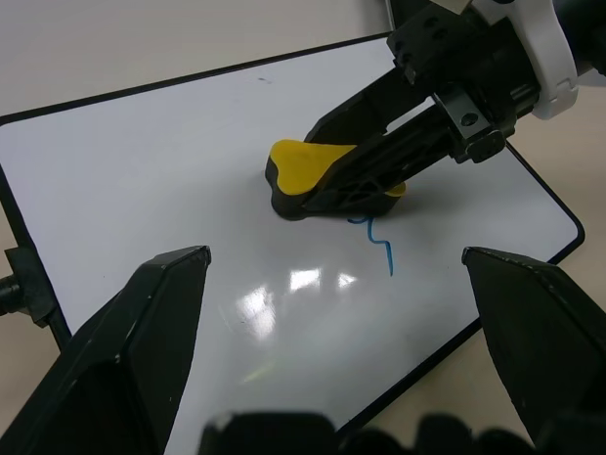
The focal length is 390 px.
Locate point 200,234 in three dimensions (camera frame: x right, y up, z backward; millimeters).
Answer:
(-47, -3, -180)

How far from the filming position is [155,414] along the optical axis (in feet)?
0.222

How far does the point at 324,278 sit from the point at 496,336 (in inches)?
4.03

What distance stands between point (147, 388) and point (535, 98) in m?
0.166

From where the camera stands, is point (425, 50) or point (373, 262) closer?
point (425, 50)

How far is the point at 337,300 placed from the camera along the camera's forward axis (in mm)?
181

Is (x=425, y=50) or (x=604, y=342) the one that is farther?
(x=425, y=50)

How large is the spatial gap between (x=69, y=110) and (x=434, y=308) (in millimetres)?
210

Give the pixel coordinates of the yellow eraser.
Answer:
(307, 170)

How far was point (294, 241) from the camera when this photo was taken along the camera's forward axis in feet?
0.625

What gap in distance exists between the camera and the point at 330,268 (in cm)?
18.8

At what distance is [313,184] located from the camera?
0.595ft

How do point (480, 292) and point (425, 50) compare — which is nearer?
point (480, 292)

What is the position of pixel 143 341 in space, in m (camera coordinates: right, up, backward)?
(-0.026, -0.019, -0.064)

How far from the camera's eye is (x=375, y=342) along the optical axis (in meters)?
0.175

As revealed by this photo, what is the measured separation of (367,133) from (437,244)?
71 millimetres

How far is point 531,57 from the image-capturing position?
0.141 metres

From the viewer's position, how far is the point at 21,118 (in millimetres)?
190
